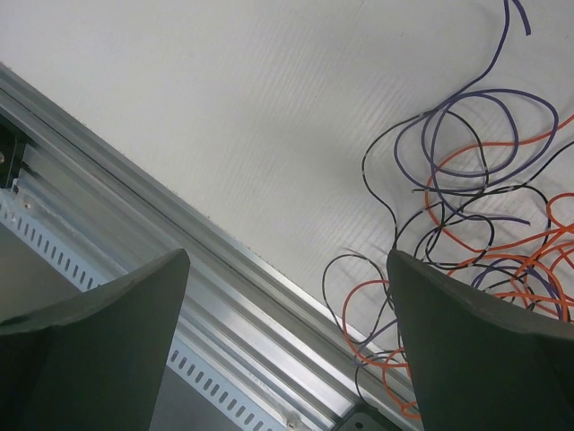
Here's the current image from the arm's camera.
The spot at pixel (144, 208) and the spot at pixel (371, 79): which of them is farther from the lens?
The spot at pixel (144, 208) is deeper.
I want the one farther from the camera, the spot at pixel (43, 209) or the spot at pixel (324, 14).
The spot at pixel (43, 209) is the farther one.
Give me the range from the camera to the spot at pixel (182, 224).
The spot at pixel (182, 224) sits about 32 cm away.
Can you measure the spot at pixel (43, 209) to the spot at pixel (182, 224)?
I get 18 cm.
